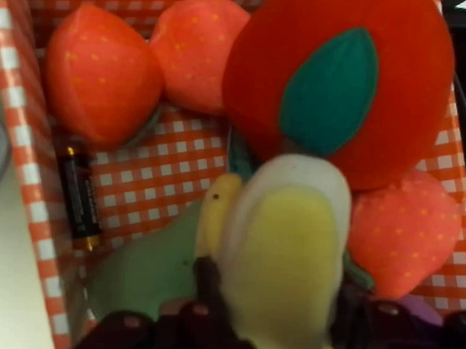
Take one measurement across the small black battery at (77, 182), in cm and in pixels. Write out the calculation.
Physical span: about 4.9 cm
Opposite edges: (70, 140), (89, 251)
Span in pixels = sqrt((89 - 70)^2 + (251 - 140)^2) = 113 px
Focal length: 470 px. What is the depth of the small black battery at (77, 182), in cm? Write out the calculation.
Depth = focal length * physical span / span in pixels = 470 * 4.9 / 113 = 20.4 cm
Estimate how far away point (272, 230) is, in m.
0.14
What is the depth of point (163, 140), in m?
0.23
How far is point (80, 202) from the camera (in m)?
0.21
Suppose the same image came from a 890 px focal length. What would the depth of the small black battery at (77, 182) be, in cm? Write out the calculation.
Depth = focal length * physical span / span in pixels = 890 * 4.9 / 113 = 38.6 cm
